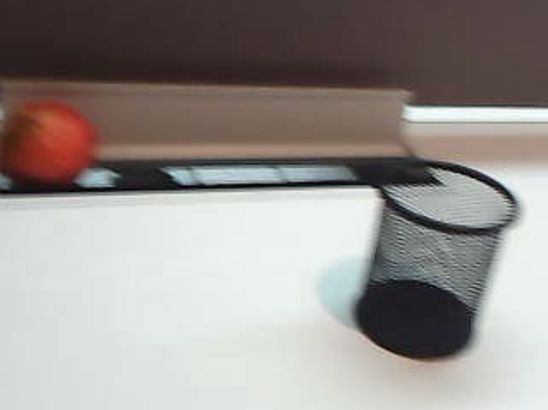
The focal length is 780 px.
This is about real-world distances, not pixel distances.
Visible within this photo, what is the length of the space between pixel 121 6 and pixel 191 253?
24.1 centimetres

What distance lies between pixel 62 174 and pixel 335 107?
0.855ft

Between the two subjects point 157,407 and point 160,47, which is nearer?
point 157,407

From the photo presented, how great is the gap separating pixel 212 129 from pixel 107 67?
4.13 inches

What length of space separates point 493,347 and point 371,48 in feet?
1.16

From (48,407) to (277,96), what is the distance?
0.38m

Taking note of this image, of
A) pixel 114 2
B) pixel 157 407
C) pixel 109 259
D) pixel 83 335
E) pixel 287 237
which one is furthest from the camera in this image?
pixel 114 2

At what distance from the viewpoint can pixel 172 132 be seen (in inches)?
27.69

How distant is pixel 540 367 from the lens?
488 mm

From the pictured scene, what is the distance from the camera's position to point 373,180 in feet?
2.27

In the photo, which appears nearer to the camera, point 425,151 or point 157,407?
point 157,407

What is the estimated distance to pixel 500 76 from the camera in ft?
2.64

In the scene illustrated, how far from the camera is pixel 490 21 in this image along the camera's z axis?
2.510 feet

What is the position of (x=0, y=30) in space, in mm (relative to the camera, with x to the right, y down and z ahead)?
(-222, -144, 657)

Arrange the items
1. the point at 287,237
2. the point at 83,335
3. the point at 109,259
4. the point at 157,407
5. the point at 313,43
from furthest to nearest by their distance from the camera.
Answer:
the point at 313,43
the point at 287,237
the point at 109,259
the point at 83,335
the point at 157,407

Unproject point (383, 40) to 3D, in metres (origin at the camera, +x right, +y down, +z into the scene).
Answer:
(0.107, -0.161, 0.747)

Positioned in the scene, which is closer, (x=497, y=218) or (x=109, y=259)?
(x=497, y=218)

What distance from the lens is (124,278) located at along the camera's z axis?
52.3cm

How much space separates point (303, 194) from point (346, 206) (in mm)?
38

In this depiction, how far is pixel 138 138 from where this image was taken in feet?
2.29

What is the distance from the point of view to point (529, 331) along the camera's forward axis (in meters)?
0.52

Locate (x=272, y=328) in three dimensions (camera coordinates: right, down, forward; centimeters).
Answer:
(-0.1, 7.7, 49.4)

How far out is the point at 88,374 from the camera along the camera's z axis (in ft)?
1.46
